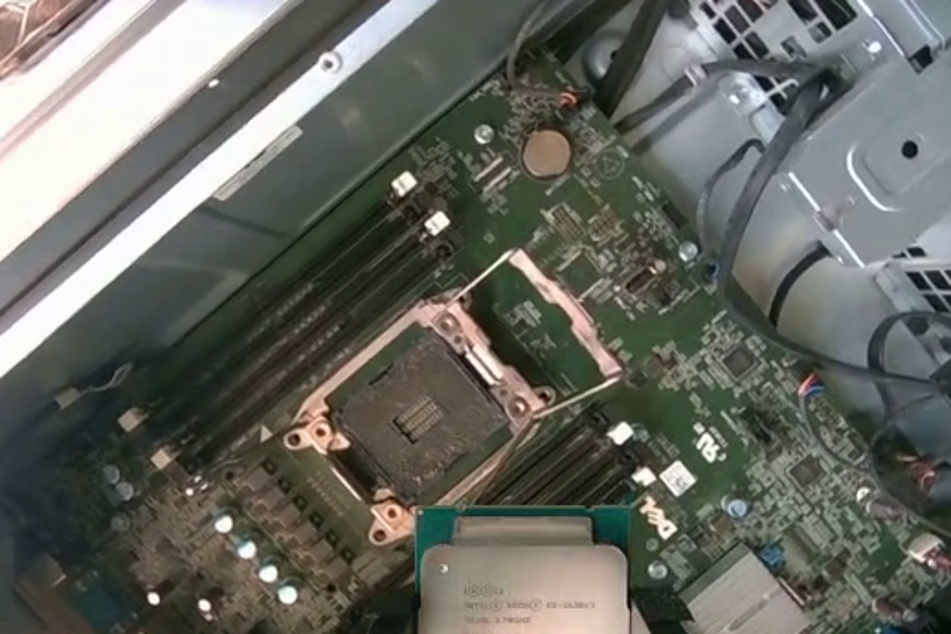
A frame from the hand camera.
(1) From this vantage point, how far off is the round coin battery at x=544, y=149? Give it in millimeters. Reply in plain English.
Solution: The range from the camera to the round coin battery at x=544, y=149 is 305 mm.
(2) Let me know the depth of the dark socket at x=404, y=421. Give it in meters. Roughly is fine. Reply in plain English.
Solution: The camera sees the dark socket at x=404, y=421 at a depth of 0.31 m.
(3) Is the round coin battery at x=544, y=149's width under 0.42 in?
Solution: No
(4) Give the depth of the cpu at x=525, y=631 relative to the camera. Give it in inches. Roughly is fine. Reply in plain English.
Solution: The depth of the cpu at x=525, y=631 is 6 in.
